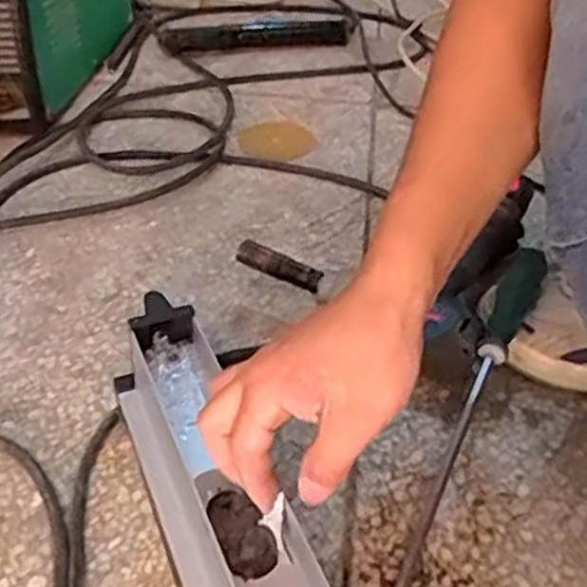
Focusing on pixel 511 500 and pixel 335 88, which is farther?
pixel 335 88

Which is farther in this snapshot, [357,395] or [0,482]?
[0,482]

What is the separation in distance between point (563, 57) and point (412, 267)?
0.13m

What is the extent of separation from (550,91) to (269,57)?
2.602ft

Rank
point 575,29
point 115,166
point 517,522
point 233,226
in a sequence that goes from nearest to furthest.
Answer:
point 575,29 < point 517,522 < point 233,226 < point 115,166

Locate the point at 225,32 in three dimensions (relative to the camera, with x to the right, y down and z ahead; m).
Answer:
(-0.104, -0.401, 1.151)

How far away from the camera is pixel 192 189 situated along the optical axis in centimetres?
84.0

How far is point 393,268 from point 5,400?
14.24 inches

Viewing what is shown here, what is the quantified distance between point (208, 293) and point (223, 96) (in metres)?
0.40

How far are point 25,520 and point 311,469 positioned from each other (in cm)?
22.4

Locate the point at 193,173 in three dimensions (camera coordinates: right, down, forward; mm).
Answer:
(-113, -136, 852)

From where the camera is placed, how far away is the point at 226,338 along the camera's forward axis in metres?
0.67

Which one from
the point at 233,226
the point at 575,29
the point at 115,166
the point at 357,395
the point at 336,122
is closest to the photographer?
the point at 575,29

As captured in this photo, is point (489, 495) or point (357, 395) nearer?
point (357, 395)

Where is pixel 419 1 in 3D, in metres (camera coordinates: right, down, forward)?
(0.243, -0.563, 1.449)

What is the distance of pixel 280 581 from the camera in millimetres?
438

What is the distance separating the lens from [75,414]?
1.960 ft

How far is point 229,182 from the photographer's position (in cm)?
85.6

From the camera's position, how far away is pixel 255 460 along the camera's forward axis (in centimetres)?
42.9

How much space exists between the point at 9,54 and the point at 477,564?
718mm

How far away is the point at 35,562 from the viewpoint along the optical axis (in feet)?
1.65

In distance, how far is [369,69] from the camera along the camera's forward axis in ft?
3.56

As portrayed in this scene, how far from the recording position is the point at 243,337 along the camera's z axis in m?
0.67
